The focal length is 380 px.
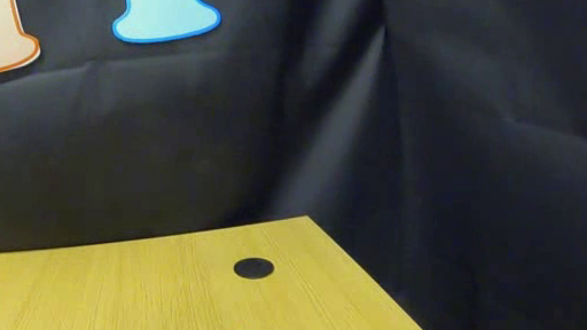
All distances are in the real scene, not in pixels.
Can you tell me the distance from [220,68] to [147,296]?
38.4cm

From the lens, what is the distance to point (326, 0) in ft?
1.95

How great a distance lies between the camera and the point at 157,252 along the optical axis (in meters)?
0.48

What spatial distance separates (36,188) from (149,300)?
0.29m

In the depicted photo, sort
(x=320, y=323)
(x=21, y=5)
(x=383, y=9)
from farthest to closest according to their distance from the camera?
(x=383, y=9), (x=21, y=5), (x=320, y=323)

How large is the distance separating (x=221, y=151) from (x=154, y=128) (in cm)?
11.2

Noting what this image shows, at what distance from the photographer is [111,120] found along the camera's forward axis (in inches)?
19.23

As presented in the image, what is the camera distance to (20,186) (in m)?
0.45

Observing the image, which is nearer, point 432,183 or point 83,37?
point 83,37

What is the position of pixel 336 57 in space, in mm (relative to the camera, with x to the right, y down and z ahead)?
(87, -205, 618)

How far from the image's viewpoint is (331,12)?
0.60 m

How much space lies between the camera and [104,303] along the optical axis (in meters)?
0.35

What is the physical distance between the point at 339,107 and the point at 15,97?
0.53 metres

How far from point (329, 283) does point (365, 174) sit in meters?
0.30

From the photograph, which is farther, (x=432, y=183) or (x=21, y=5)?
(x=432, y=183)

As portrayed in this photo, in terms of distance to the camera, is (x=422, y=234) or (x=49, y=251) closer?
(x=49, y=251)

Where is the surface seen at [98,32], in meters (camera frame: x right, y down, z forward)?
(-0.272, -0.236, 0.465)

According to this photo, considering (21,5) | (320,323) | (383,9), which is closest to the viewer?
(320,323)

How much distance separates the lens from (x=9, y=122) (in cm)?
42.6

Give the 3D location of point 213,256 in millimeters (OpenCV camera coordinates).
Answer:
(-102, 138, 469)

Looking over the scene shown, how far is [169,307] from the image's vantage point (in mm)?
353

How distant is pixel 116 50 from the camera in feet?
1.57

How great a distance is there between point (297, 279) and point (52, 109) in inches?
17.21
